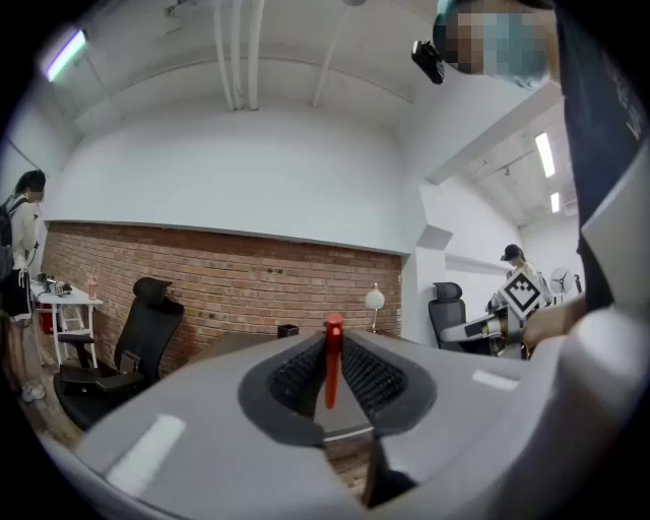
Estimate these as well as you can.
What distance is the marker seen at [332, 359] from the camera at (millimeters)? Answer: 108 millimeters
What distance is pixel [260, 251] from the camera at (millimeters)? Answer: 1034 millimeters
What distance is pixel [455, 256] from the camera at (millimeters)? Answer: 1433 millimeters
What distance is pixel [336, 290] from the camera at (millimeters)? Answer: 1133 millimeters
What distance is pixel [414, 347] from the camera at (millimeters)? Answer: 71 millimeters
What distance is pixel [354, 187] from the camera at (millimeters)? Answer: 1208 millimeters
